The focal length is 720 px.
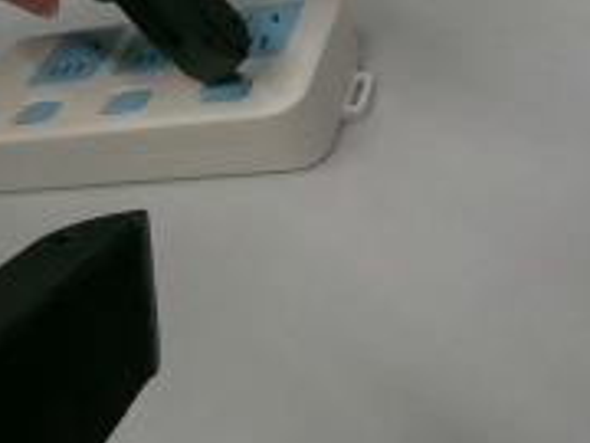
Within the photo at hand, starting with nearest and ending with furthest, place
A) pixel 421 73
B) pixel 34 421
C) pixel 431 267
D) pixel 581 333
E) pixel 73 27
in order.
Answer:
pixel 34 421 < pixel 581 333 < pixel 431 267 < pixel 421 73 < pixel 73 27

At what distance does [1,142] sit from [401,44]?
0.158 meters

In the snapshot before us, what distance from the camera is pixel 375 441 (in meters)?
0.182

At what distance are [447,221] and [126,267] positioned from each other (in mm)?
141

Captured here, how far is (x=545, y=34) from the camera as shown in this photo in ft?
0.827

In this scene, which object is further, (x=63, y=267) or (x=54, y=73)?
(x=54, y=73)

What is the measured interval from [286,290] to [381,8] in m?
0.144

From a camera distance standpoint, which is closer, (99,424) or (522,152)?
(99,424)

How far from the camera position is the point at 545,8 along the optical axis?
10.28 inches

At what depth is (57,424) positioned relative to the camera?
8.0 centimetres

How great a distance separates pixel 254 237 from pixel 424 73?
0.089 metres

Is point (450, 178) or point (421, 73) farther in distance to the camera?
point (421, 73)

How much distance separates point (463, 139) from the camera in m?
0.235

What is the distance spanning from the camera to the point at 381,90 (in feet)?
0.881

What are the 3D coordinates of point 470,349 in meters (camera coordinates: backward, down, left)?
(-0.186, 0.034, -0.047)

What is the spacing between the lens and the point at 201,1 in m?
0.235

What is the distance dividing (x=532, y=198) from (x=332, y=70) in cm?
8.9

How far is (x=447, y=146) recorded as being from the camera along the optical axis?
236 mm

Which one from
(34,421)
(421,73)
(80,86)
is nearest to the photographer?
(34,421)

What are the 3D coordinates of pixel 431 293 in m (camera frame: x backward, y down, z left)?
(-0.202, 0.021, -0.039)

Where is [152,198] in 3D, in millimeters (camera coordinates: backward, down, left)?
(-281, -9, 52)

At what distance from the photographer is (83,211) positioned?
29.3cm

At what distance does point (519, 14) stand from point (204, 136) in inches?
5.07
